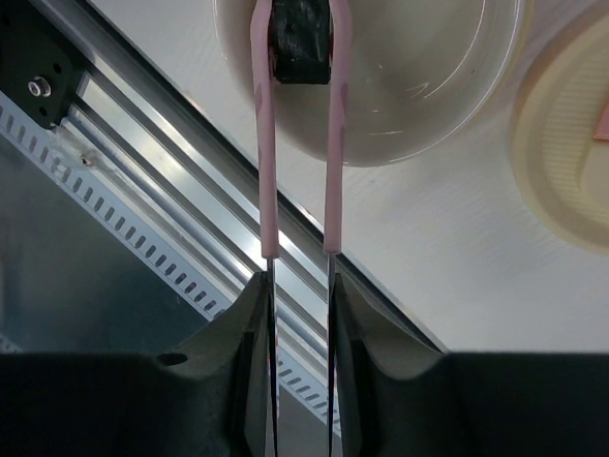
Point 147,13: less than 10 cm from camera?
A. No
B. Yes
A. No
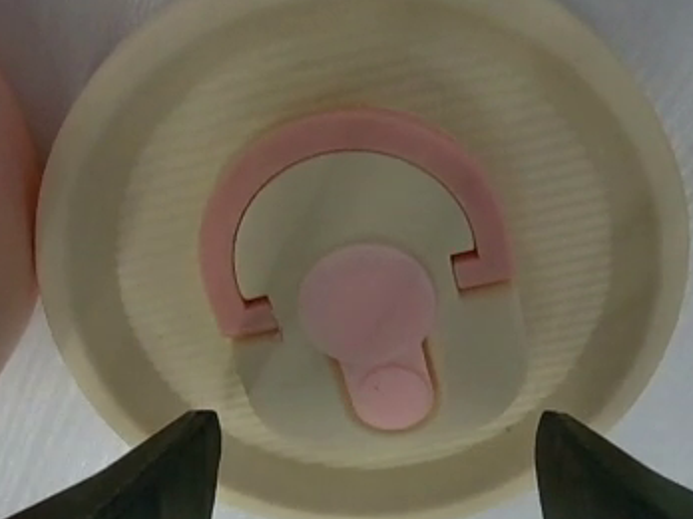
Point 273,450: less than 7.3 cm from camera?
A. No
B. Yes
A. No
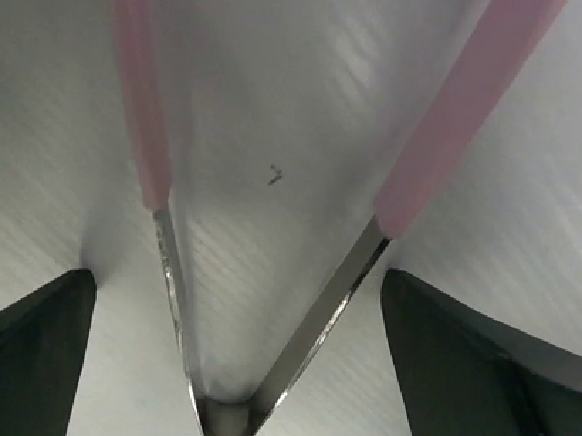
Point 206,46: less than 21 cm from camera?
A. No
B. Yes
B. Yes
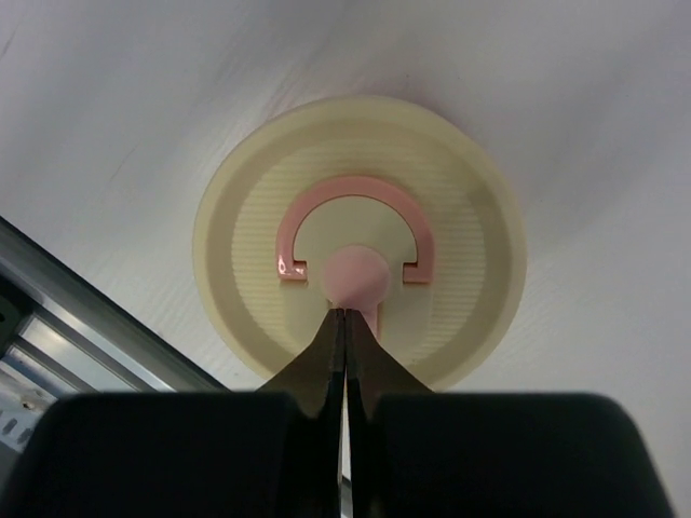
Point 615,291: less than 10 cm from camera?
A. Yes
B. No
B. No
